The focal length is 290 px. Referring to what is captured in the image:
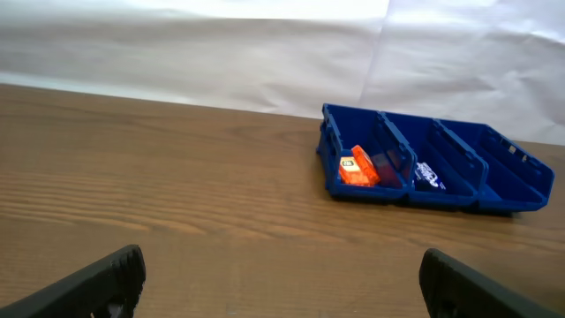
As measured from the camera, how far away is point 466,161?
40.0 centimetres

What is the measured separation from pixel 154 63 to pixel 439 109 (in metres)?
0.602

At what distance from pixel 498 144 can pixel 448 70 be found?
0.193 metres

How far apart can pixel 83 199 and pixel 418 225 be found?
16.61 inches

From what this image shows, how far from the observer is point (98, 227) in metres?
0.307

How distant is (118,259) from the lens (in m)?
0.087

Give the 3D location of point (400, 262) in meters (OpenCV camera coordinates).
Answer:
(0.139, 0.116, 0.320)

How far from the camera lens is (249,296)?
26.3cm

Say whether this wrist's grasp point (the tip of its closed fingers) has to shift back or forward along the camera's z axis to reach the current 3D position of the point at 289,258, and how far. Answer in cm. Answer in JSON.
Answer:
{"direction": "forward", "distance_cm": 20.9}

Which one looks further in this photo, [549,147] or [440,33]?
[549,147]

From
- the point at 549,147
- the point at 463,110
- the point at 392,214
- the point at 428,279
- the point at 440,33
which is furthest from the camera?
the point at 549,147

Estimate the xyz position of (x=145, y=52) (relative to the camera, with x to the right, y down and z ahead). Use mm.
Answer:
(-252, -206, 547)

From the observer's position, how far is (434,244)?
0.351m

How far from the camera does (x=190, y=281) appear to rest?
26.9cm

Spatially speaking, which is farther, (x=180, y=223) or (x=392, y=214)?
(x=392, y=214)

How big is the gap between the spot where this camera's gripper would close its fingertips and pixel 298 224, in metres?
0.258

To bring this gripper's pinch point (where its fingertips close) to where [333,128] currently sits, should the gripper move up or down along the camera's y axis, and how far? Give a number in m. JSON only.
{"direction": "up", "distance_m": 0.079}

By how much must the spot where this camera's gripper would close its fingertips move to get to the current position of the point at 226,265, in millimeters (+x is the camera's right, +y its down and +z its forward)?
(-51, 71, 192)

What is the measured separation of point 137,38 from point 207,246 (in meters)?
0.436

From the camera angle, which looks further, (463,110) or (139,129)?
(463,110)

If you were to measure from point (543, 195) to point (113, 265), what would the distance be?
513mm

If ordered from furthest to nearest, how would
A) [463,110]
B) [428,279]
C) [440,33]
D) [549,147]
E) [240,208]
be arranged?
[549,147] → [463,110] → [440,33] → [240,208] → [428,279]

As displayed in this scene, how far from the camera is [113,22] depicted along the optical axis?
0.518 metres

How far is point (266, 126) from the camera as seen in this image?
0.564m

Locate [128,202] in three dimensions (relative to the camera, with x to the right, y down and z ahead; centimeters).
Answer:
(-17.8, 5.2, 34.3)

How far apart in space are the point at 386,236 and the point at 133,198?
0.315 metres

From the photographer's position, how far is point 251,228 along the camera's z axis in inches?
13.21
